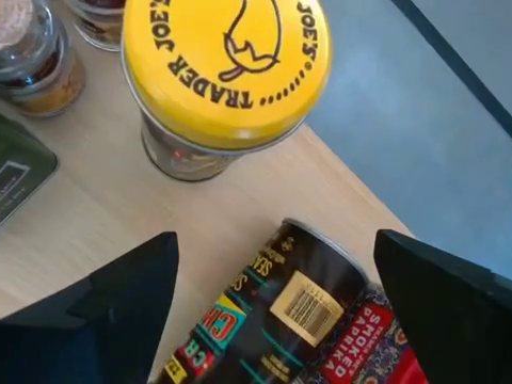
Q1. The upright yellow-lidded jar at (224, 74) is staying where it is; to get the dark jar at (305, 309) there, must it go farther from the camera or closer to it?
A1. closer

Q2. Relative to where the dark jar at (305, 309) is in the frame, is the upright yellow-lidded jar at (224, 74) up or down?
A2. up

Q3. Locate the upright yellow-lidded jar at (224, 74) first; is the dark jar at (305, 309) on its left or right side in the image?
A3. right

